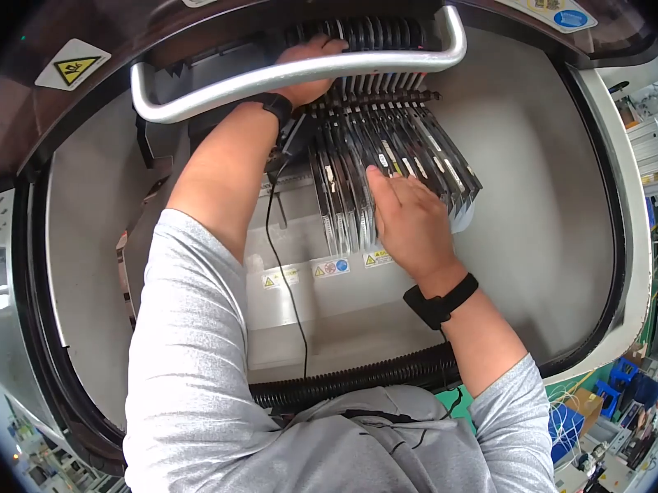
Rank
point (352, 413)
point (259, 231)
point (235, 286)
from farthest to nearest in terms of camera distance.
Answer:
point (259, 231), point (352, 413), point (235, 286)

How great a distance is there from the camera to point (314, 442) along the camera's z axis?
200 millimetres

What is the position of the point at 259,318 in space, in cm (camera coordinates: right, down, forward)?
(-19.3, 19.8, 65.9)

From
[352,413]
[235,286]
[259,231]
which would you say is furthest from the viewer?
[259,231]

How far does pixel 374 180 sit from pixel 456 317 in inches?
7.54

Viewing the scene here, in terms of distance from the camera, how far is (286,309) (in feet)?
2.185

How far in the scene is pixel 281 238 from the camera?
646 mm

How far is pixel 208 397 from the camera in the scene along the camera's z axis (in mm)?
143

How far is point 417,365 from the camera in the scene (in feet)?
1.458

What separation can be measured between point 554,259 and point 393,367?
367mm

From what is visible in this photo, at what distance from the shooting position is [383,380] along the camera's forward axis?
43.5cm

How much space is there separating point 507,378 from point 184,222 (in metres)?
0.375

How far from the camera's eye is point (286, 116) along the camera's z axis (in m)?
0.290

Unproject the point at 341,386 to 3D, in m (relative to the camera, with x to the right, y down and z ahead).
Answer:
(0.022, 0.272, 0.438)

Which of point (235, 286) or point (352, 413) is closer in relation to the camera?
point (235, 286)

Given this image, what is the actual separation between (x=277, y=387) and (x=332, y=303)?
0.815ft

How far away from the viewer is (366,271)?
61.6 centimetres

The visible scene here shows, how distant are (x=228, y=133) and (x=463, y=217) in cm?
37.8

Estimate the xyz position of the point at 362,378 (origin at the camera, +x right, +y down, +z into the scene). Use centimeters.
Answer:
(6.4, 25.8, 44.5)

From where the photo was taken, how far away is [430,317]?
1.031 ft

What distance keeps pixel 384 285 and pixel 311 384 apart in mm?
286
